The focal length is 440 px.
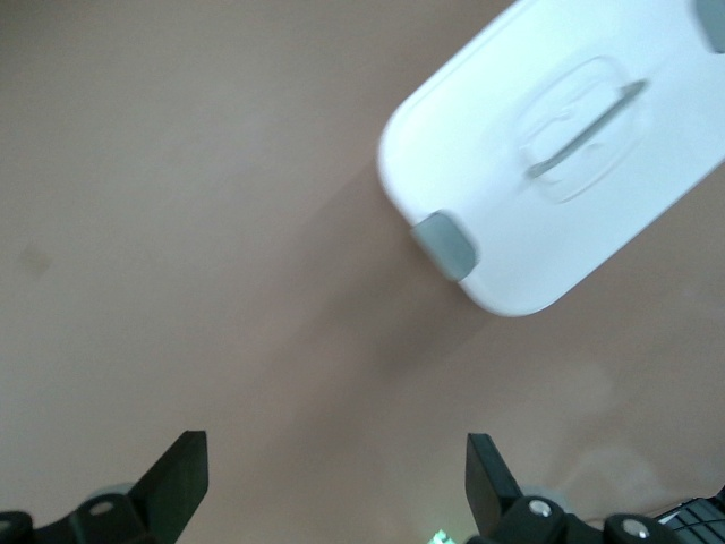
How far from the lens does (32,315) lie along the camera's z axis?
1.649ft

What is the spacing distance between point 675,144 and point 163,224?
0.53 meters

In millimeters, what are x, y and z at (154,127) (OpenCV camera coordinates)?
(-232, -164, 478)

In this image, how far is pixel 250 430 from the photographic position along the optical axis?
573 mm

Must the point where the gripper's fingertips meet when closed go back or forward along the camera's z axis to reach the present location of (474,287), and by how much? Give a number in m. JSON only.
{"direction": "forward", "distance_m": 0.255}

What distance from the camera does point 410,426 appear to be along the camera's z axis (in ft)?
1.99

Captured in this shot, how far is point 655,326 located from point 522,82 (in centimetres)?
44.9

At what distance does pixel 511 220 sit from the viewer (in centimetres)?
40.5

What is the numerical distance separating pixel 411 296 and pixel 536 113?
0.863ft

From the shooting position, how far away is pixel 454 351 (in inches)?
23.27

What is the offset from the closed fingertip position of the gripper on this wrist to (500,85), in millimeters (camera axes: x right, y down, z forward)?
(125, -227, 211)

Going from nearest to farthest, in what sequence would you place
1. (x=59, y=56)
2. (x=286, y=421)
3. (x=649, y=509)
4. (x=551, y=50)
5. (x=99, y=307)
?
(x=551, y=50) → (x=59, y=56) → (x=99, y=307) → (x=286, y=421) → (x=649, y=509)

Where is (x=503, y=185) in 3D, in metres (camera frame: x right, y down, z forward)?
(0.124, -0.083, 0.397)

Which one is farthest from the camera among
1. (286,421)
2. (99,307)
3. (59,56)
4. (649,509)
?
(649,509)

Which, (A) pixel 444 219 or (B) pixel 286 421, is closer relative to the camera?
(A) pixel 444 219

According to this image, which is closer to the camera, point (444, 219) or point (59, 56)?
point (444, 219)

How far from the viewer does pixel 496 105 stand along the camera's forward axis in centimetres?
37.9

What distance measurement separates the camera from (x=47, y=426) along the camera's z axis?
1.750 feet

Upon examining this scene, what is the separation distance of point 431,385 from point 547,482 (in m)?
0.26

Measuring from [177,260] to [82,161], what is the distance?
0.14 meters

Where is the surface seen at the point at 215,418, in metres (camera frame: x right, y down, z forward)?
(-0.193, 0.182, 0.563)

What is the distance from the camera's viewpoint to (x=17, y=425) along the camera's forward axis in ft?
1.73

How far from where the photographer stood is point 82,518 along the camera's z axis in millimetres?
99

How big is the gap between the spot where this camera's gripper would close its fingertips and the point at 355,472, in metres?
0.49

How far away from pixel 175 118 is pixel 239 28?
0.12 meters

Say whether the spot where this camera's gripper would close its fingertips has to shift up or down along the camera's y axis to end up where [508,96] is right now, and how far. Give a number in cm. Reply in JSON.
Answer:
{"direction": "up", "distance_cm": 21.8}
